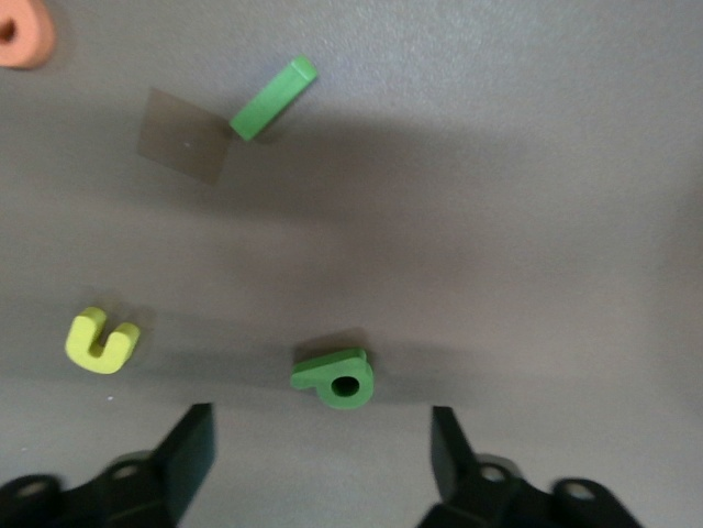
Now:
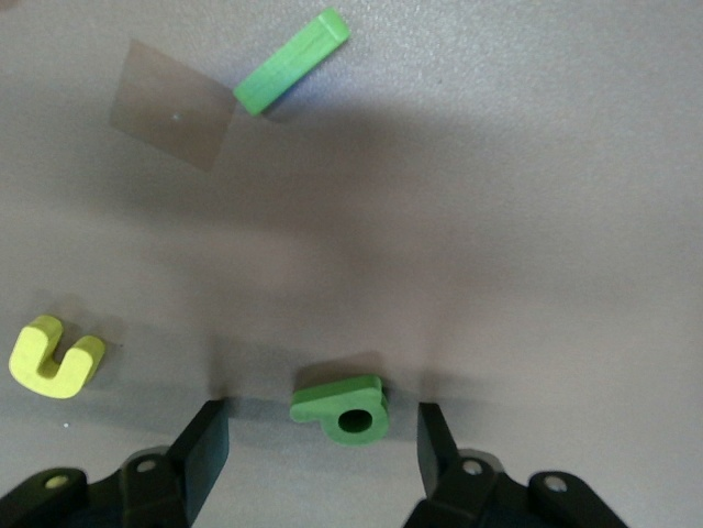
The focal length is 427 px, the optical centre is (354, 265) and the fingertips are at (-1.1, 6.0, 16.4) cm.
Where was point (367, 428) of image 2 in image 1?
[355, 392]
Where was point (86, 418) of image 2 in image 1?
[126, 392]
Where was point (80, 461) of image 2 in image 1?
[123, 429]
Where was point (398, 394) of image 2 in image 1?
[382, 362]
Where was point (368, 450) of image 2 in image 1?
[359, 413]
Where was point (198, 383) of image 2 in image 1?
[215, 359]
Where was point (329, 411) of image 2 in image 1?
[323, 378]
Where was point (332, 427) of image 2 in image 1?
[326, 392]
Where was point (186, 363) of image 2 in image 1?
[204, 343]
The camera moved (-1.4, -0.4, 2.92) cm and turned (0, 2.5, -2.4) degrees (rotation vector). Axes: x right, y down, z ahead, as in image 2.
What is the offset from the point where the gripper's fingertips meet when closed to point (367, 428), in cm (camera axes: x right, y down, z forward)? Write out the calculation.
Same point in image 1: (355, 392)
Lens distortion: small
Corrected for the turn = (355, 392) rotated by (0, -2.5, 2.4) degrees = (331, 392)
Parallax in x = 331 - 367 = -36 px
Pixels from centre = 331 - 354 = -23 px
Depth = (focal length × move right - pixels from centre × move ahead) / parallax = (427 × (-1.4) - (-23) × 2.92) / (-36) = (-597.8 - (-67.16)) / (-36) = -530.64 / (-36) = 14.7 cm
Right of the camera = (x - centre x) × depth / focal length = (367 - 354) × 14.7 / 427 = 0.4 cm
Down from the camera = (y - centre y) × depth / focal length = (428 - 265) × 14.7 / 427 = 5.6 cm
From the fingertips = (right, down, depth) - fingertips = (0.4, 5.6, 14.7) - (-1.1, 6.0, 16.4) = (1.5, -0.4, -1.7) cm
Between the fingers? yes
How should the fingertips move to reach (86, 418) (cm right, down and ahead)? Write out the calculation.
Same point in image 1: (126, 392)
Lens distortion: small
Corrected for the turn = (126, 392) rotated by (0, -2.5, 2.4) degrees = (96, 385)
Parallax in y = 385 - 418 = -33 px
Pixels from centre = 385 - 265 = 120 px
Depth = (focal length × move down - pixels from centre × move ahead) / parallax = (427 × (-0.4) - 120 × 2.92) / (-33) = (-170.8 - 350.4) / (-33) = -521.2 / (-33) = 15.8 cm
Right of the camera ≈ -10.1 cm
Down from the camera ≈ 5.7 cm
From the fingertips = (right, down, depth) - fingertips = (-10.1, 5.7, 15.8) - (-1.1, 6.0, 16.4) = (-9.0, -0.3, -0.6) cm
Between the fingers? no
